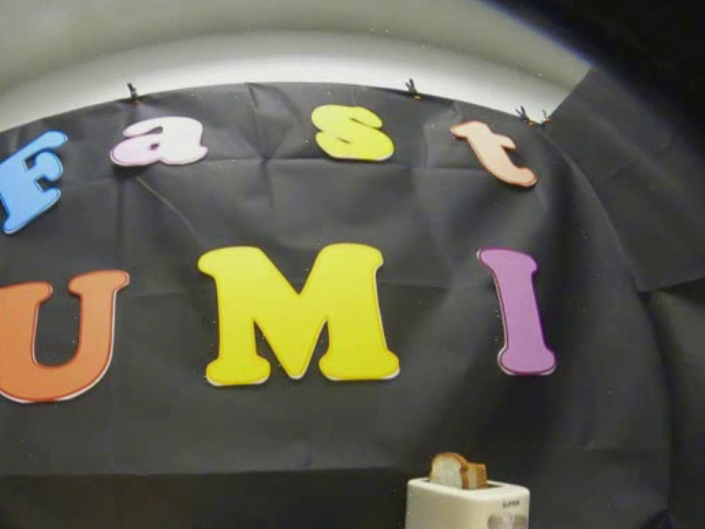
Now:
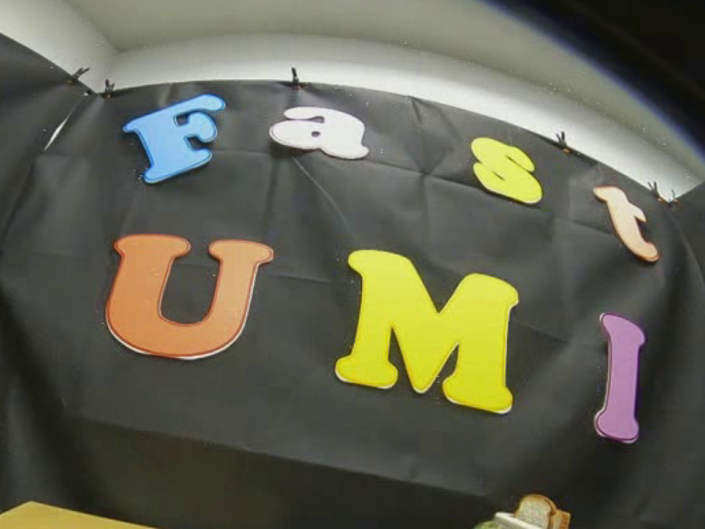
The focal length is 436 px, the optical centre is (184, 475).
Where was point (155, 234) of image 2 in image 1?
[18, 283]
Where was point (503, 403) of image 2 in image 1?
[389, 368]
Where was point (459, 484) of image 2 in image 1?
[362, 460]
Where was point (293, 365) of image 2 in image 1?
[165, 381]
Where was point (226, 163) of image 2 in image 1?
[74, 197]
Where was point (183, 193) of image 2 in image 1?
[39, 236]
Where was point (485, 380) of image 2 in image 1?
[364, 349]
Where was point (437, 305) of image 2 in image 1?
[296, 287]
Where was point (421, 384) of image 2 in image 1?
[296, 370]
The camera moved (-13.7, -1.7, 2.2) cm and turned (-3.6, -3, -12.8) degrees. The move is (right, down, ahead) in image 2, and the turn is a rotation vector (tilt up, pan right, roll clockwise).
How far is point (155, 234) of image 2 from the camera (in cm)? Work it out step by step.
Match in image 1: (18, 283)
Lens distortion: too large to triangulate
Estimated depth ~ 78.8 cm
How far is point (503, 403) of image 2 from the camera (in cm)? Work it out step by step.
Match in image 1: (389, 368)
Lens distortion: too large to triangulate
Estimated depth ~ 62.4 cm
